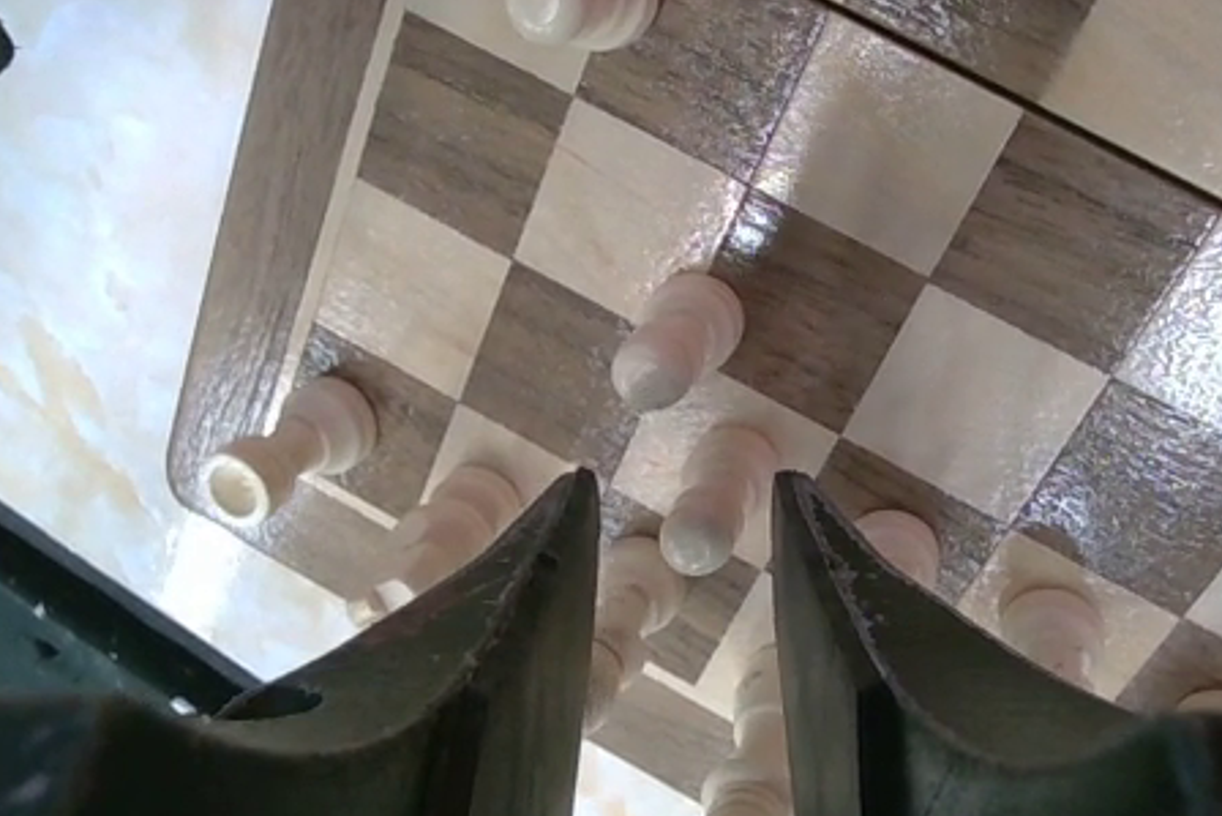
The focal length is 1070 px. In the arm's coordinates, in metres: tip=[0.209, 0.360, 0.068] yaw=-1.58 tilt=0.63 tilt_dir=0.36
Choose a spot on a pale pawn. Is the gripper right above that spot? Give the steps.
Pale pawn: at (325, 427)
Spot straight below the gripper: (728, 432)
Offset right in the picture ≈ -0.071 m
Offset up in the picture ≈ -0.005 m
Picture right, in the arm's axes = (cos(yaw), sin(yaw)) = (cos(-1.58), sin(-1.58)) = (-0.009, -1.000)
Picture up, in the arm's axes = (-sin(yaw), cos(yaw)) = (1.000, -0.009)
Move = offset right * picture right + offset up * picture up = -0.071 * (-0.009, -1.000) + (-0.005) * (1.000, -0.009) = (-0.004, 0.071) m
Target = tip + move = (0.209, 0.360) + (-0.004, 0.071) = (0.205, 0.431) m
Length of the move = sqrt((-0.004)^2 + 0.071^2) = 0.071 m
Lined up (within 0.02 m)? 0.071 >= 0.02, so no
